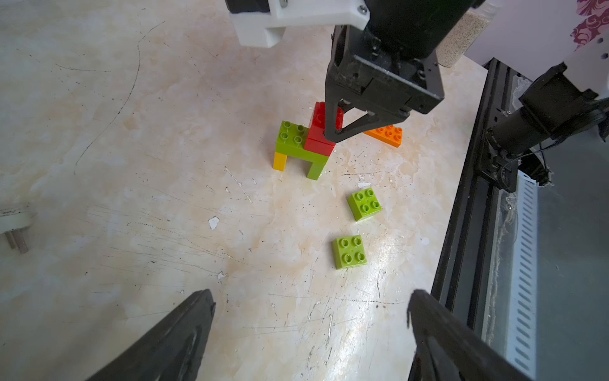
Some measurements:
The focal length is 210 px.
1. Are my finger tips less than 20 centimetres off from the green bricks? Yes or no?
Yes.
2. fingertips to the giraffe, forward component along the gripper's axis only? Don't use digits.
Seventeen centimetres.
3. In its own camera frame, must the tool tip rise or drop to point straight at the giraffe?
Up.
